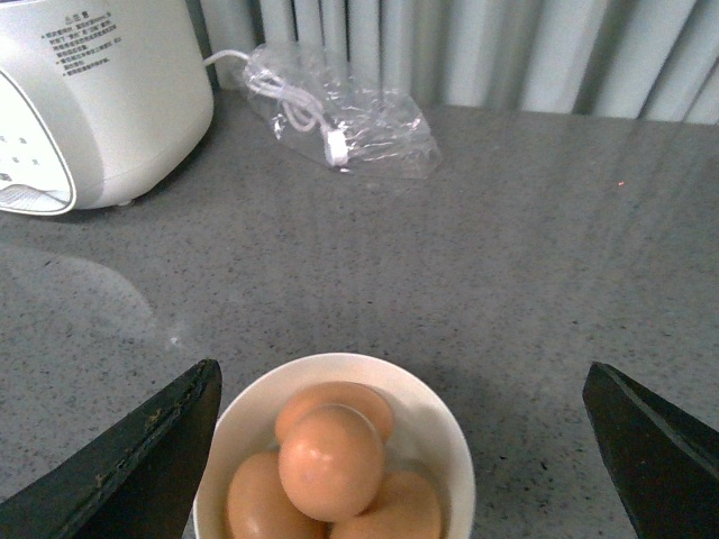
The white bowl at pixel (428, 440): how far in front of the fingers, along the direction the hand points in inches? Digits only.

2.9

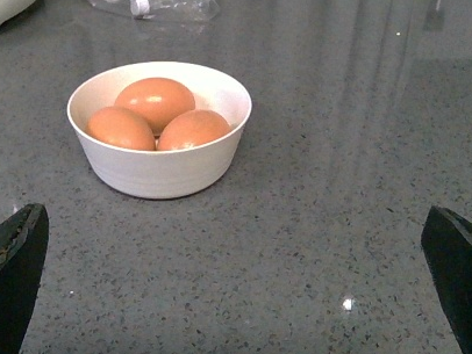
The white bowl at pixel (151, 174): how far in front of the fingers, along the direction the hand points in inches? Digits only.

5.5

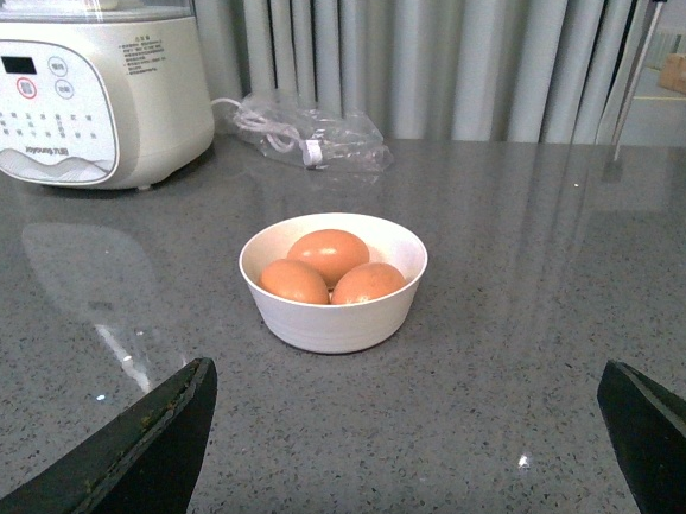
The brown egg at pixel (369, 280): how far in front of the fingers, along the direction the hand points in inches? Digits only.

6.5

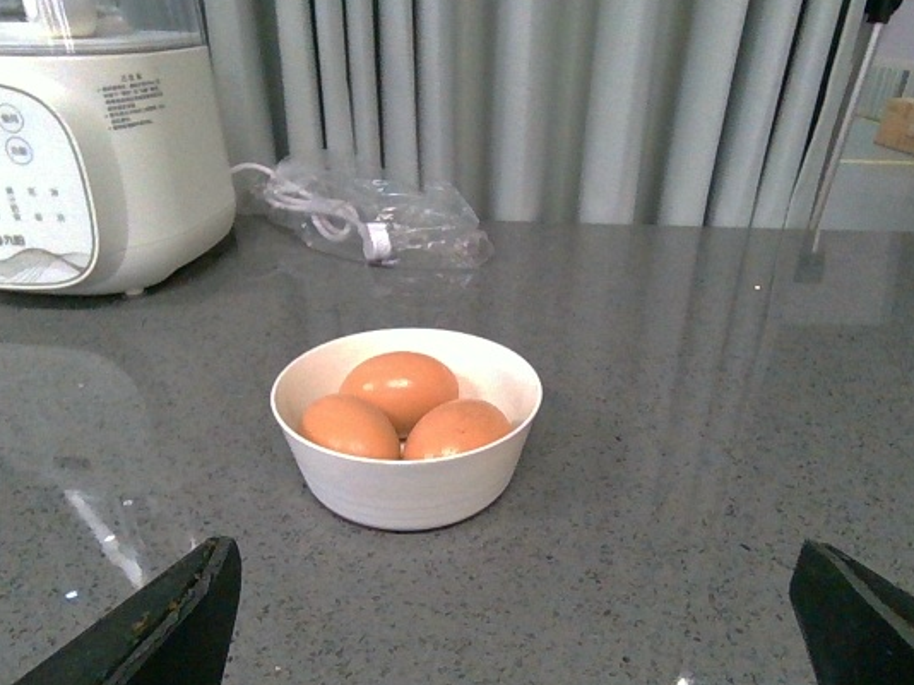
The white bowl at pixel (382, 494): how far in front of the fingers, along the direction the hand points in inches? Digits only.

5.6

